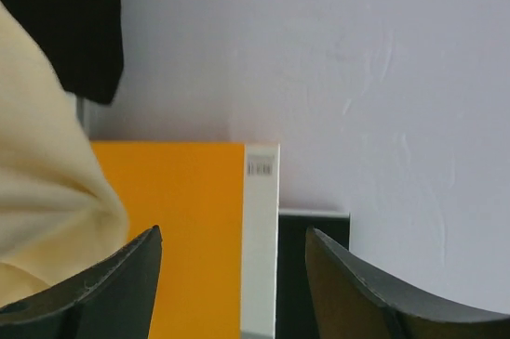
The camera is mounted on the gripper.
If the cloth at (x=63, y=0) were slid sideways to the farther side edge of the photo, which edge would it reach, left or right? Right
Would shoving the cloth at (x=63, y=0) leftward bring it closer to the middle of the picture? No
